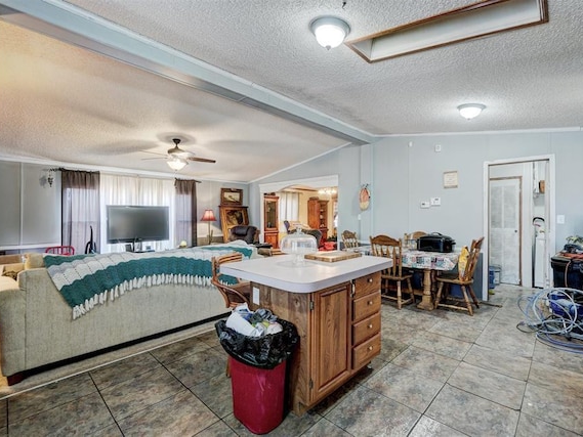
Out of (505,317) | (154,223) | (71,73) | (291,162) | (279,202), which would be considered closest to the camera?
(71,73)

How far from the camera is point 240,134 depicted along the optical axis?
496 cm

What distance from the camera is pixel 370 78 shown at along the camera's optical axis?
2.79 meters

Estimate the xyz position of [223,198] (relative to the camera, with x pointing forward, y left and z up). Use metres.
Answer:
(8.29, 1.85, 0.57)

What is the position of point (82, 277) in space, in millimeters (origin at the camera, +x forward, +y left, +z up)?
(2470, 1689, -482)

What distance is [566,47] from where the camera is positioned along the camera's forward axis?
2.04 metres

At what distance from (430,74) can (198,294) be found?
10.3ft

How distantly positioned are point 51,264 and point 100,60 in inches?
70.4

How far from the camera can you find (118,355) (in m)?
2.65

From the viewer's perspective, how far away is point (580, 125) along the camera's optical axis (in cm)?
352

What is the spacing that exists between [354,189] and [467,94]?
277cm

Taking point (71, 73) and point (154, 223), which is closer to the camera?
point (71, 73)

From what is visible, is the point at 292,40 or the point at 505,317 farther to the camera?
the point at 505,317

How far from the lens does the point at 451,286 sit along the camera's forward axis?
4.39m

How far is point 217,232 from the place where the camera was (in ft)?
27.0

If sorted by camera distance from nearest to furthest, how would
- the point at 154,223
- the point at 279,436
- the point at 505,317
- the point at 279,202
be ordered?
the point at 279,436
the point at 505,317
the point at 154,223
the point at 279,202

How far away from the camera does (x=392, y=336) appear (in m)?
3.00

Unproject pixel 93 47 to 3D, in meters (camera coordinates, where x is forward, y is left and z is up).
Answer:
(2.16, 1.40, 1.21)

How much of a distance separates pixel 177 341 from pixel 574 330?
404cm

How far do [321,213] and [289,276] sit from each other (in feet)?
32.7

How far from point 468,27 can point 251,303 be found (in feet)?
8.15

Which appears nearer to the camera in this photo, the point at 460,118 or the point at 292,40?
the point at 292,40

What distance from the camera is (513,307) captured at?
385cm
